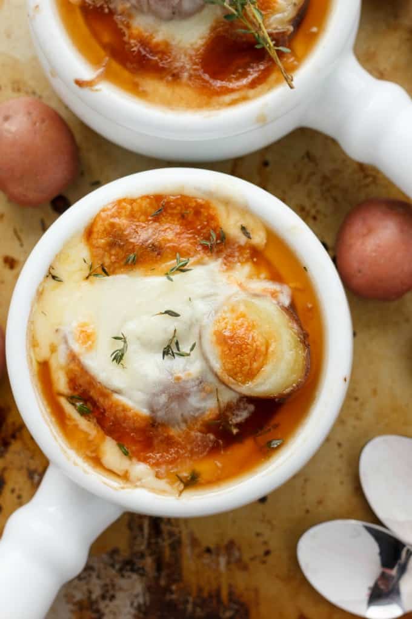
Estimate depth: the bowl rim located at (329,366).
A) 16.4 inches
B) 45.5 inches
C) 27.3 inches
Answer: A) 16.4 inches
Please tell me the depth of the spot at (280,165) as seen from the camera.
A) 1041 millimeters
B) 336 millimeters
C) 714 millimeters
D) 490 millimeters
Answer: D) 490 millimeters
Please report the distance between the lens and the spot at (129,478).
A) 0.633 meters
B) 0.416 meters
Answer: B) 0.416 meters
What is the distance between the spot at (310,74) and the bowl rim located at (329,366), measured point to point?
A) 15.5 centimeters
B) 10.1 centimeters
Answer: B) 10.1 centimeters
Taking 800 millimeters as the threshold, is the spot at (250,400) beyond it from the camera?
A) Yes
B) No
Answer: B) No
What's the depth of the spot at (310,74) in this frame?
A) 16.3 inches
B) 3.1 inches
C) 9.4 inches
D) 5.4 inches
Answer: A) 16.3 inches
